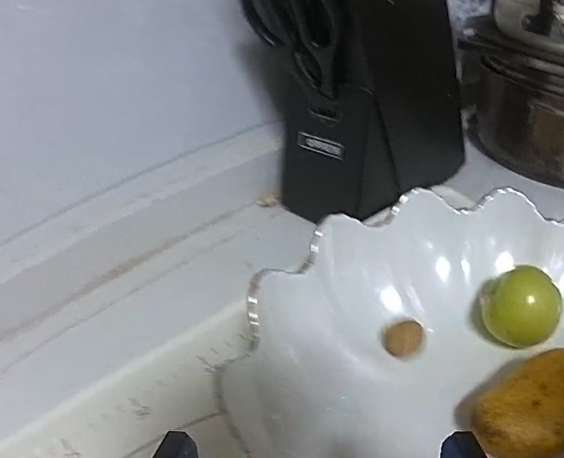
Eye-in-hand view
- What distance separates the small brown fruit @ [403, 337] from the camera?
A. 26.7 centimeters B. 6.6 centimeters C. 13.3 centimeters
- A.
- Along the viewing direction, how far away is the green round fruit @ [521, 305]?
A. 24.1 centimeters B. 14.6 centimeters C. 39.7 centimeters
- A.
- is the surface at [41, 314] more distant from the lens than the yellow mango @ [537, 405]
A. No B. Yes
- B.
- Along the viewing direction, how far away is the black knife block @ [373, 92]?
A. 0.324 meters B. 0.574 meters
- A.
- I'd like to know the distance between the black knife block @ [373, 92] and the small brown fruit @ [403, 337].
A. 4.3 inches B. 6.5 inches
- B.
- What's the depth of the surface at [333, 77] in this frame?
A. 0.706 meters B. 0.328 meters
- B.
